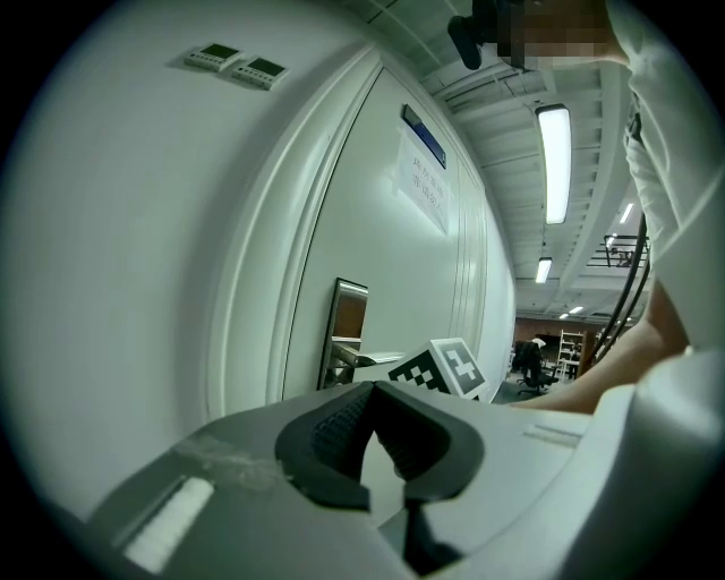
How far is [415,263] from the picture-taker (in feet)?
1.416

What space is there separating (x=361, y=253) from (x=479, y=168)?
1483 millimetres

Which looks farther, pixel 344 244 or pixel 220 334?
pixel 344 244

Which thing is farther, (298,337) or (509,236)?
(509,236)

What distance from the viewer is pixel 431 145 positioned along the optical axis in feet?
1.636

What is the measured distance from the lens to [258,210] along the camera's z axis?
17.8 centimetres

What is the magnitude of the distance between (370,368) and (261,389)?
0.217m

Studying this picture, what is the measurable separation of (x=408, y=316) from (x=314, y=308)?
0.812 ft

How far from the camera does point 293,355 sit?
24.1 centimetres

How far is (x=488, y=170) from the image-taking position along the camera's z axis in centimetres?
110.4

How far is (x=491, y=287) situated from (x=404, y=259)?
1.018 m

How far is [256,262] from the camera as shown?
186 mm

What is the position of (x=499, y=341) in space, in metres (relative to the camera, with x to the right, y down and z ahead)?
(1.417, 0.527, 1.506)

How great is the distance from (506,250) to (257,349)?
2516mm

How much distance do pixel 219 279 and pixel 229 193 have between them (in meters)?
0.109

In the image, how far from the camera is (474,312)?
2.516 ft

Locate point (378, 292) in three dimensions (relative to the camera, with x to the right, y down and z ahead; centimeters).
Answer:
(2.8, 0.2, 35.1)

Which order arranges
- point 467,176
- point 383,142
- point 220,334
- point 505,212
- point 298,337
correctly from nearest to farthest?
point 220,334
point 298,337
point 383,142
point 467,176
point 505,212

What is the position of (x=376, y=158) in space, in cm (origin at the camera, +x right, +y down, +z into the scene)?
(2.7, -31.2, 33.7)

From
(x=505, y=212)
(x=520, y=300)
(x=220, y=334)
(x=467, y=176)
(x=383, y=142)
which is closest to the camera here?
(x=220, y=334)

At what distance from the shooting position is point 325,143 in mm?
243

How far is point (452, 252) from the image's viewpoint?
583 mm

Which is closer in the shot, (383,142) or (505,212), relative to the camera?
(383,142)
